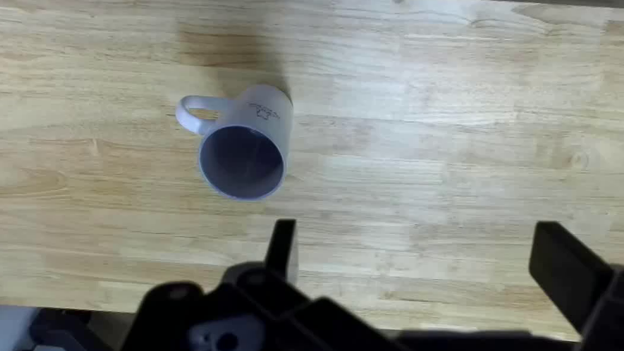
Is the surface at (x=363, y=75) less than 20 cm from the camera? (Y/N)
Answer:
N.
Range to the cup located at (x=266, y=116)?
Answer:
Its depth is about 42.5 cm.
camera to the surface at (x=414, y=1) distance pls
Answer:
Somewhere near 44.7 cm.
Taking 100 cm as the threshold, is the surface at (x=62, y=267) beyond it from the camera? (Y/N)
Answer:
N.
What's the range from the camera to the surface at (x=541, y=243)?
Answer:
The surface at (x=541, y=243) sits about 14.8 cm away.
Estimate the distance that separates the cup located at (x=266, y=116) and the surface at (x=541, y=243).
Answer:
About 31.3 cm.
